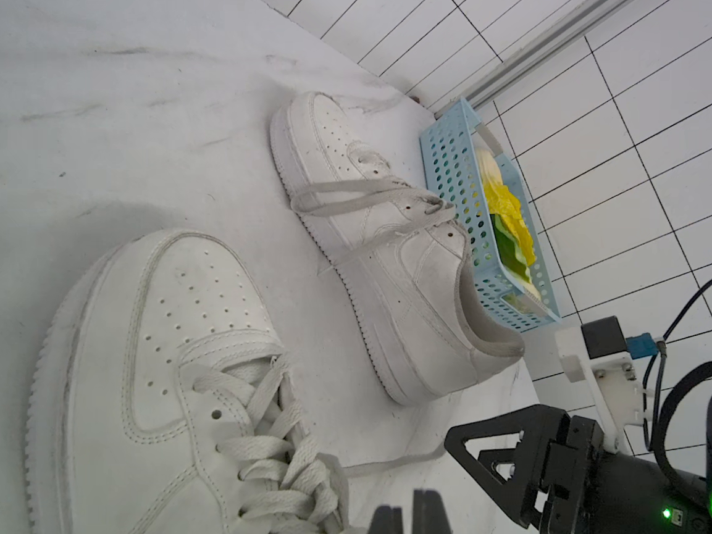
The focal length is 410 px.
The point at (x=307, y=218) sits 34.5 cm from the camera.
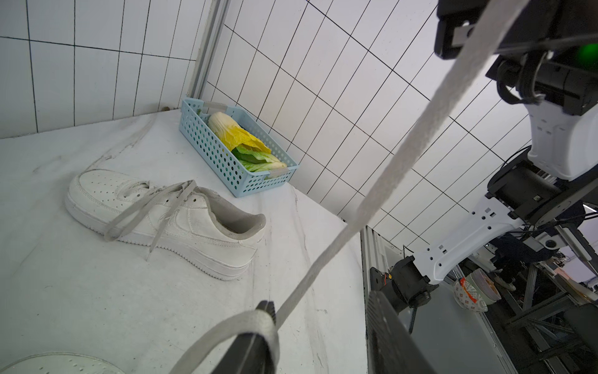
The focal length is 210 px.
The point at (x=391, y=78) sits 55.9 cm from the camera.
